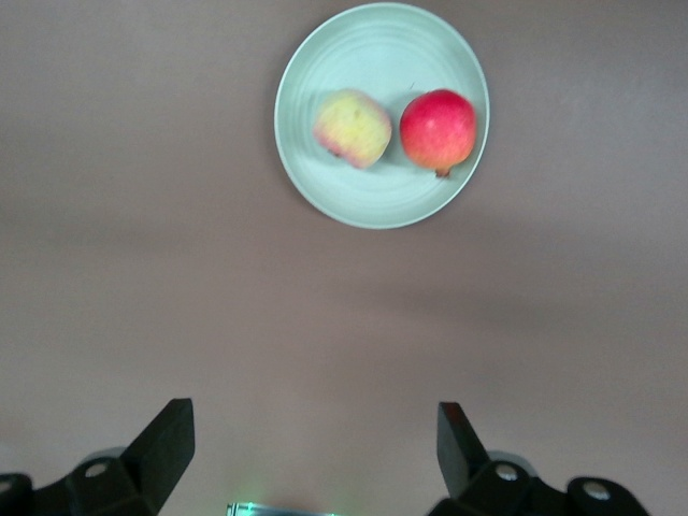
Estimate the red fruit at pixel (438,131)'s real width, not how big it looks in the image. Just about 7.7 cm.
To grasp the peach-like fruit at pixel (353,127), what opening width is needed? My estimate is 7.8 cm.
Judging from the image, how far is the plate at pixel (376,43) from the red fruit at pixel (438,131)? They're about 12.1 cm apart.
